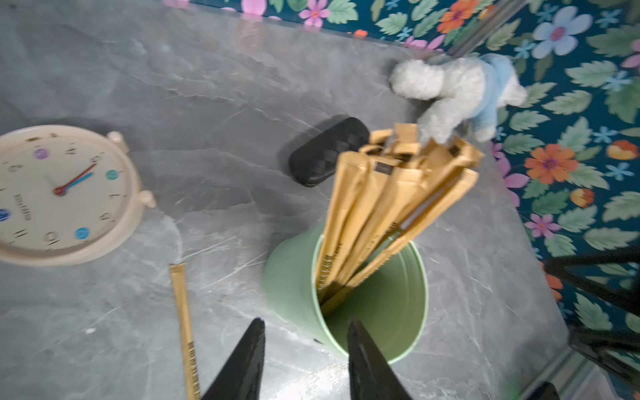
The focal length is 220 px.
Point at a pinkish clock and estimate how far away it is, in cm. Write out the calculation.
Position in the image: (62, 194)
Edge pixels: (77, 127), (77, 263)
Apparent size = 263 - 127 = 136 px
Actual size ≈ 12.7 cm
Depth = focal length * actual size / apparent size = 220 * 12.7 / 136 = 20.5 cm
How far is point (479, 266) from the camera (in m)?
0.443
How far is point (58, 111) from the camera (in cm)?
25.3
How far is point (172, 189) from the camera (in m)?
0.274
